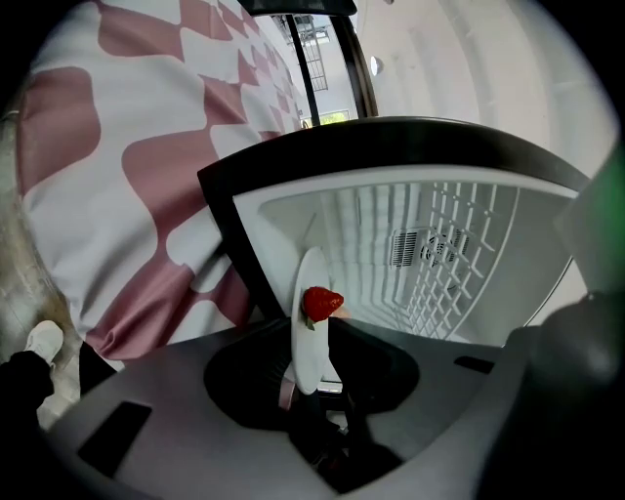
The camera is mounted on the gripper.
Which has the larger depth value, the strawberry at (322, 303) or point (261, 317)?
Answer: point (261, 317)
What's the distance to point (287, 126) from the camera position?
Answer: about 11.3 in
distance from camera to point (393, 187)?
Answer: about 9.0 in
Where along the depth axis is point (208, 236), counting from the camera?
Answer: about 3.8 in
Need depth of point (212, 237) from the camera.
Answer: about 3.9 in
